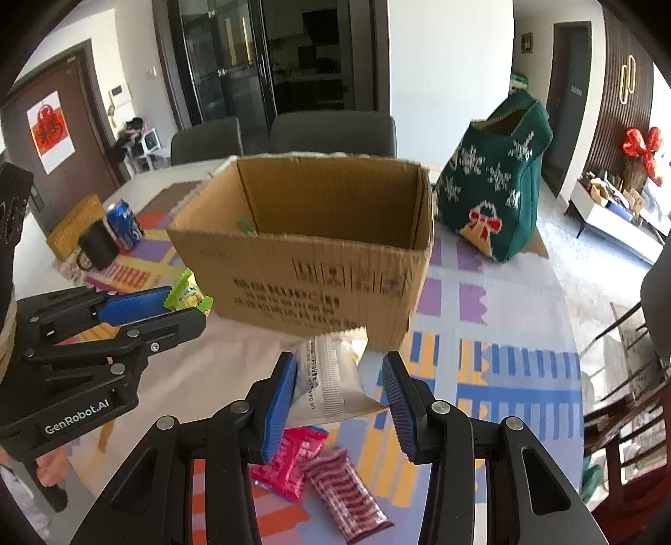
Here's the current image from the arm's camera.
Give the depth of the surface at (399, 367) relative to the camera. In mm, please. No need to be exact.
=> 99 millimeters or so.
How far does the surface at (401, 476) lie from the point of view of this shot, in mm? No need to be exact.
=> 188 millimeters from the camera.
Under 200 millimeters from the camera, the surface at (339, 364)?
=> Yes
What distance is the surface at (249, 341) from the camera at, in mm? No need to be exact.
=> I'd say 290 millimeters.
Depth to the surface at (311, 171), please. In mm, please. No need to be exact.
=> Looks like 274 millimeters.
What's the camera's distance to the surface at (260, 315), in mm? No need to be exact.
=> Close to 271 millimeters.
distance from camera to the surface at (358, 208), in mm? No need to be exact.
=> Roughly 298 millimeters.
